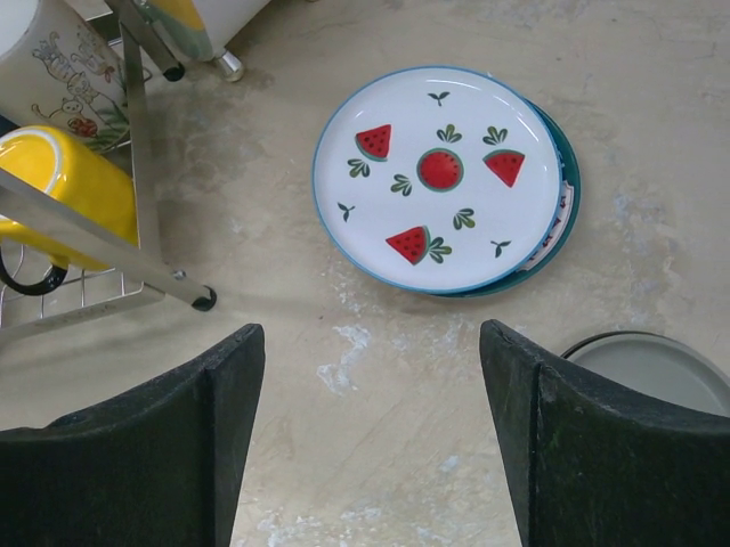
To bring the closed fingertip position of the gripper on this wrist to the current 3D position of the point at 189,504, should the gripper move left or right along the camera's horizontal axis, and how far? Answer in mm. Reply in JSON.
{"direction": "left", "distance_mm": 36}

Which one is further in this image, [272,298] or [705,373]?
[272,298]

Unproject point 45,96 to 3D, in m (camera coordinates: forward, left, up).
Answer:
(0.334, 0.248, 0.139)

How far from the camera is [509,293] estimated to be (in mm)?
371

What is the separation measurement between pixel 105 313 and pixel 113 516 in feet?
1.120

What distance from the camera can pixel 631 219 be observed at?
0.374 meters

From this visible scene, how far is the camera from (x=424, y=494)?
0.339m

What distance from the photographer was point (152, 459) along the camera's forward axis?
7.5 cm

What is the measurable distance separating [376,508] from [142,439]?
0.310 metres

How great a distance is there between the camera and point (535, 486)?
3.90 inches

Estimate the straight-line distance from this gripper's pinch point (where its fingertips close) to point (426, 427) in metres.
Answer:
0.230

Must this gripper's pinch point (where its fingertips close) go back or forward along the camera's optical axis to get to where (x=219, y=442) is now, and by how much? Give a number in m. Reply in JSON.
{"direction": "back", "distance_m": 0.044}

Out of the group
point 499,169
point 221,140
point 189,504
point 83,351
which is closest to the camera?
point 189,504

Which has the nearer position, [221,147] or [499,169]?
[499,169]

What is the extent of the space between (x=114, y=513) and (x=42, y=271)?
47.2cm

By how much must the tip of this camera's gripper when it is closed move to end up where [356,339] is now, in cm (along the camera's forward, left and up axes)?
(22.8, 1.2, -3.4)

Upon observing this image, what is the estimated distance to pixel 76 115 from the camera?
360mm

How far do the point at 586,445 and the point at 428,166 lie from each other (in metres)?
0.335

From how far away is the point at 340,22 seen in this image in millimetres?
471

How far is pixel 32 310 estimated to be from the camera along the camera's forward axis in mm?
423

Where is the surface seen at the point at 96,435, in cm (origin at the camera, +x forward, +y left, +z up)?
(6.2, 3.9, -2.2)

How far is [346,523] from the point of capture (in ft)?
1.120

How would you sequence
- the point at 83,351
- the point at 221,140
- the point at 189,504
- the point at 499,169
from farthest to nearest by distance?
the point at 221,140 > the point at 83,351 > the point at 499,169 > the point at 189,504

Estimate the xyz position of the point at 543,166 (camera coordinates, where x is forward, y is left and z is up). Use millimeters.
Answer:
(372, -142, 94)

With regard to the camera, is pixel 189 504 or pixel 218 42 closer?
pixel 189 504

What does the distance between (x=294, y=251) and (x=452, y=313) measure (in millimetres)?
151

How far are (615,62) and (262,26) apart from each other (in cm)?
36.1
